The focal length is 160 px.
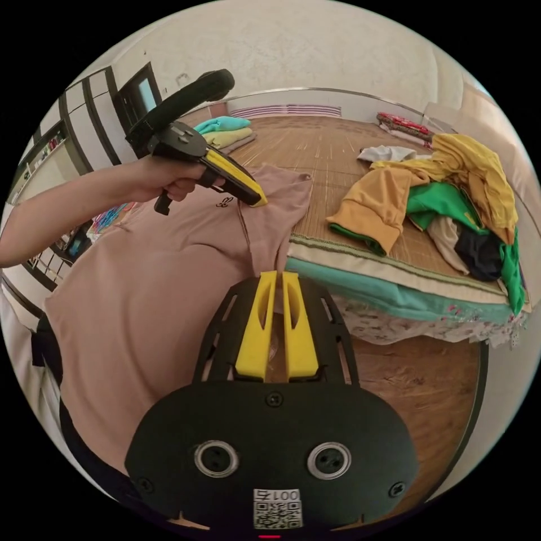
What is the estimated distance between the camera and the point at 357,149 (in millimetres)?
444

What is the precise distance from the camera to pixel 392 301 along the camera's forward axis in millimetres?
181

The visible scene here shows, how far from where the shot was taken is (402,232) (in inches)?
8.18

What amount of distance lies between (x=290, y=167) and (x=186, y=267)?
1.155 ft

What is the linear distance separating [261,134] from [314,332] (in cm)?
99.5

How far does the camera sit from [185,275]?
188mm

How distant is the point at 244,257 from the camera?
0.195 meters

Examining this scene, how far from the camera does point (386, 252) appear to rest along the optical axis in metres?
0.173

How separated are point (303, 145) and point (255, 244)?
1.772 ft

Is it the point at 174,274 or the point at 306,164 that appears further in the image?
the point at 306,164

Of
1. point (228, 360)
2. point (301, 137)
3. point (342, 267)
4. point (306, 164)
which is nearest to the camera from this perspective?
point (228, 360)

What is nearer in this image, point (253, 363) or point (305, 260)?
point (253, 363)

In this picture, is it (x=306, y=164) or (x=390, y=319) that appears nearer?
(x=390, y=319)

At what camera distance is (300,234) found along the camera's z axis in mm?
214

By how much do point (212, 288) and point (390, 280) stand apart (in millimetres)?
226

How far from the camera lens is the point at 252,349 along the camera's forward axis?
0.067m

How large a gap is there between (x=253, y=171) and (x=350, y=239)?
0.987ft

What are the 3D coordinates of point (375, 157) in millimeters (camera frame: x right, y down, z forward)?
(273, -314, 298)

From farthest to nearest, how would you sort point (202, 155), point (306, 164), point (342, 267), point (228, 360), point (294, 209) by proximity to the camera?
point (306, 164) → point (294, 209) → point (342, 267) → point (202, 155) → point (228, 360)

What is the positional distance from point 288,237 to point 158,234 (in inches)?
9.80

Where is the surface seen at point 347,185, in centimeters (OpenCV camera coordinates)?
(16.0, -19.3, 28.5)

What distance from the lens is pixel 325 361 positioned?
2.37 inches

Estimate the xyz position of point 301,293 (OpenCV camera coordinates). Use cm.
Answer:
(1.8, 1.1, 9.6)
